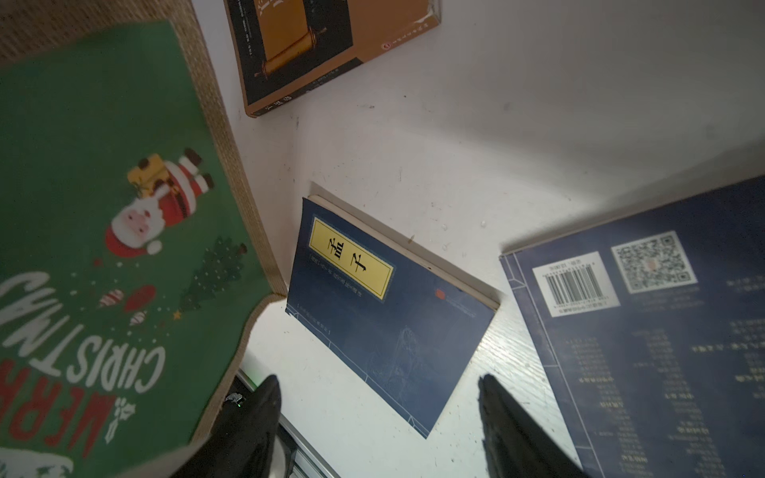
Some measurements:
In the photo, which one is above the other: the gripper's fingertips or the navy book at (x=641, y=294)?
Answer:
The navy book at (x=641, y=294).
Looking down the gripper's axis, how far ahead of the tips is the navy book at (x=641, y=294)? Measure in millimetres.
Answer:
49 millimetres.
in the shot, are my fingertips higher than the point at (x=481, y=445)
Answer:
Yes.
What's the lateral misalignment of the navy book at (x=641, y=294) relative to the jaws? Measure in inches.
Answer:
Right: 5.3 inches.
